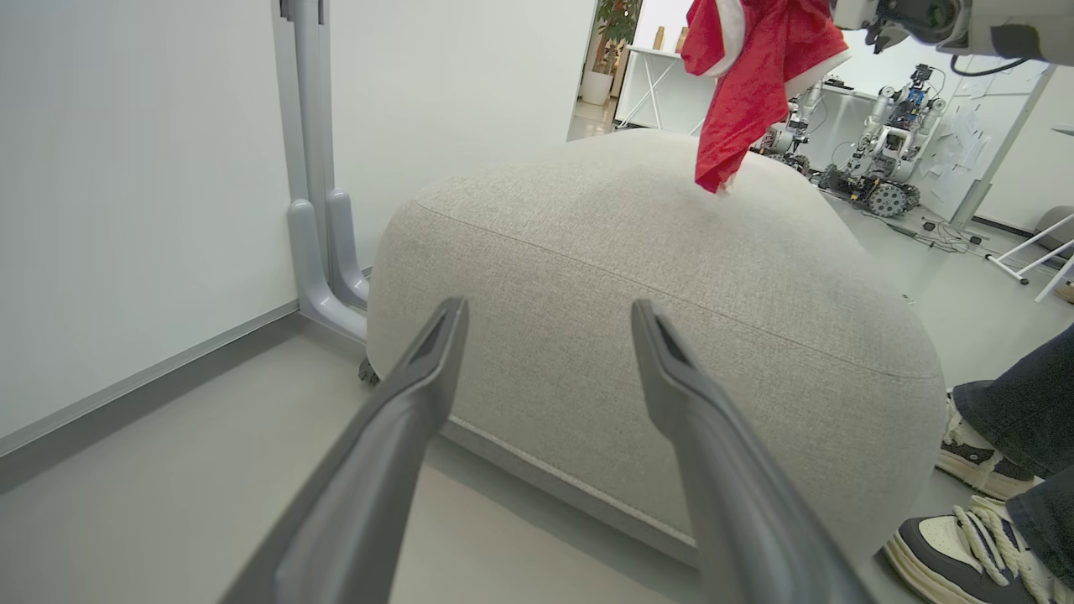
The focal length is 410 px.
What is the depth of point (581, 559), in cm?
47.5
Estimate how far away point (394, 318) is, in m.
0.46
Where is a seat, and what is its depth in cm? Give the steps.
Location: (637, 276)
Endpoints: (413, 198), (933, 467)
Size in pixels = √((933 - 413)² + (467 - 198)²) = 585 px
Physical size ≈ 53.0 cm
Distance from the camera = focal length · physical size / size in pixels = 410 · 53.0 / 585 = 37.1 cm
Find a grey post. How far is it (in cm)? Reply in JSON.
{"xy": [315, 193], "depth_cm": 62.9}
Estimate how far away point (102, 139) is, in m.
0.38
